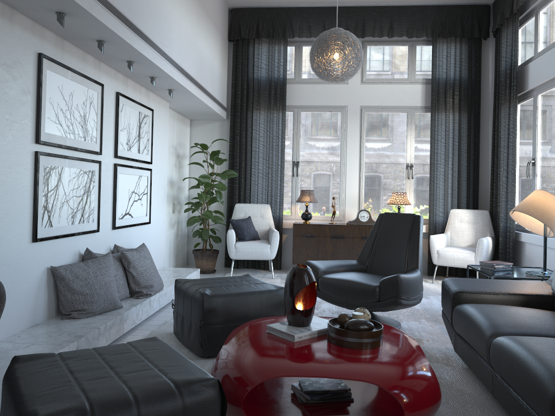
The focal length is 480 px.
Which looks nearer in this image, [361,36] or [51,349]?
[51,349]

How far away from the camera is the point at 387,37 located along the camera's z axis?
237 inches

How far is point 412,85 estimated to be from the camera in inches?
236

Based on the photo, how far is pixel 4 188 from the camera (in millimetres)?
2493

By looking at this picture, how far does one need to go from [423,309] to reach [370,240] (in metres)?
0.78

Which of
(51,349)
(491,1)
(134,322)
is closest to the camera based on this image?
(51,349)

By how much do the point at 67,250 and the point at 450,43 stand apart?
489 cm

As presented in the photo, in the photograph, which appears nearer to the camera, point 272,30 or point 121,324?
point 121,324

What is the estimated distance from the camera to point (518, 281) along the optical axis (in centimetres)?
302

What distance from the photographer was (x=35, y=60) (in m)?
2.73

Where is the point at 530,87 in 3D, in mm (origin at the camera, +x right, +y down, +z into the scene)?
(2578, -1031, 4887)

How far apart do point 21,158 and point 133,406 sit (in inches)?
71.5

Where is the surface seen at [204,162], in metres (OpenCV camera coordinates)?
(-0.88, -0.32, 5.80)

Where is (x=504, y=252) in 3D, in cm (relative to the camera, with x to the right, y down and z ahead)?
(243, 68, 515)

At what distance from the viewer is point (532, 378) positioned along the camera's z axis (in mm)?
1721

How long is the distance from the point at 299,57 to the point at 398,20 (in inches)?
49.9

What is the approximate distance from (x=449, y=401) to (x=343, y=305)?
3.94 feet

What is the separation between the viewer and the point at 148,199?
4.49m

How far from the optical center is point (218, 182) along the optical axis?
5.61 meters

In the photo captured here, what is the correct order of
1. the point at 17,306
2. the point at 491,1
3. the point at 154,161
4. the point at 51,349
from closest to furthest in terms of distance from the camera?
the point at 51,349 < the point at 17,306 < the point at 154,161 < the point at 491,1

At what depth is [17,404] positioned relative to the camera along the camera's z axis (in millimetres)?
1320

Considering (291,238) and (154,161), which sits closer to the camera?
(154,161)

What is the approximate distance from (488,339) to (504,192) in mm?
3375
